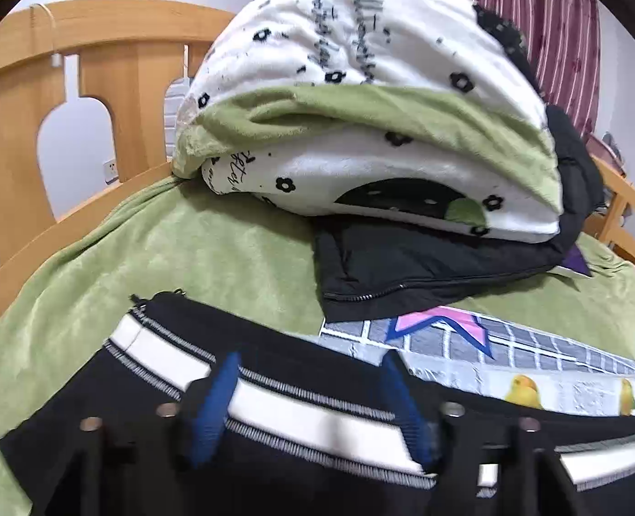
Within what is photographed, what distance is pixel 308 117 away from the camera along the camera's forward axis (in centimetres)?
28.1

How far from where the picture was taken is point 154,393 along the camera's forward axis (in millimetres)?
168

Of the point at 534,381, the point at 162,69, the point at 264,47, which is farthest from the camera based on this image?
the point at 162,69

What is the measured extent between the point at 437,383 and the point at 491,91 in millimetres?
302

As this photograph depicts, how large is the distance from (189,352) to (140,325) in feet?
0.185

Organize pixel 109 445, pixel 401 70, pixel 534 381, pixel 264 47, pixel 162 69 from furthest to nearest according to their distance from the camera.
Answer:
pixel 162 69 → pixel 264 47 → pixel 401 70 → pixel 534 381 → pixel 109 445

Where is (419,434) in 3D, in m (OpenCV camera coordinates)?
(0.031, 0.052, 0.068)

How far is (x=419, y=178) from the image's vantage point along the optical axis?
27.7 centimetres

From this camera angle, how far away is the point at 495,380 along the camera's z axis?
0.679 ft

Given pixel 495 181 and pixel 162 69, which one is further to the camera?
pixel 162 69

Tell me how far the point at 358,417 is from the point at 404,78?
12.67 inches

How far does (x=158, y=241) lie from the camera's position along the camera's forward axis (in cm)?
34.3

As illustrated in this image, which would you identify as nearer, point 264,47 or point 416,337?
point 416,337

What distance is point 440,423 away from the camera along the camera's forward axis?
6.7 cm

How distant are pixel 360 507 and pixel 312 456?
49 millimetres

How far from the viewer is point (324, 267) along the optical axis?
11.96 inches

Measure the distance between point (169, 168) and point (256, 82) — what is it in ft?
0.921

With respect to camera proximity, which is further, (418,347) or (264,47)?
(264,47)

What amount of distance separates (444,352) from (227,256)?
0.871ft

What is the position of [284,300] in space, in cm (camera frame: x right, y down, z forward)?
(-3.4, 4.3, 28.3)

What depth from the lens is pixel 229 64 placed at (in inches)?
11.86

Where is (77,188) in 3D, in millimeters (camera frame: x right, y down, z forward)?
(-926, -297, 774)

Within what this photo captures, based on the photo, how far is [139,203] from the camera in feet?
1.299
